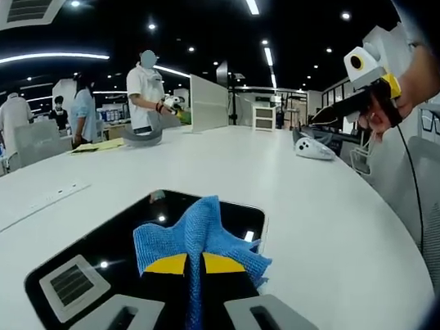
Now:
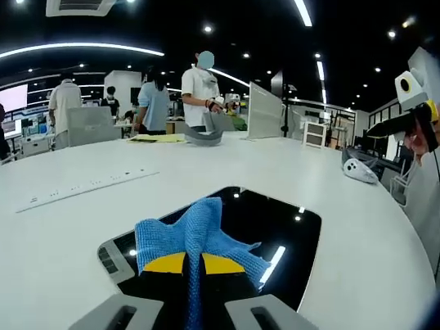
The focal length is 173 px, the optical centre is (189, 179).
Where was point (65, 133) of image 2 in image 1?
[16, 154]
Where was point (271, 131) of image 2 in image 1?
[217, 121]
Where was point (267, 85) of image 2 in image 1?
[212, 76]
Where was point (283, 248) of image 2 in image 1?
hidden
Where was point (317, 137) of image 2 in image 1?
[267, 120]
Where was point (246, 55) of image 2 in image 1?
[191, 49]
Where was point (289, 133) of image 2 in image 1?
[238, 121]
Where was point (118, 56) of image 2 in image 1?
[64, 64]
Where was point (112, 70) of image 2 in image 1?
[59, 80]
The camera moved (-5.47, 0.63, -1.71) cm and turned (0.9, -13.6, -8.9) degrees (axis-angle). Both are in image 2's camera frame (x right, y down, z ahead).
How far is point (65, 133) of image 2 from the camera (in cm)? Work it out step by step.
Match in image 1: (16, 154)
Lens distortion: too large to triangulate
Estimated depth ≈ 155.7 cm
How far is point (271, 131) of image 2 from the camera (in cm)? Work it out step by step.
Match in image 1: (217, 121)
Lens distortion: too large to triangulate
Estimated depth ≈ 126.9 cm
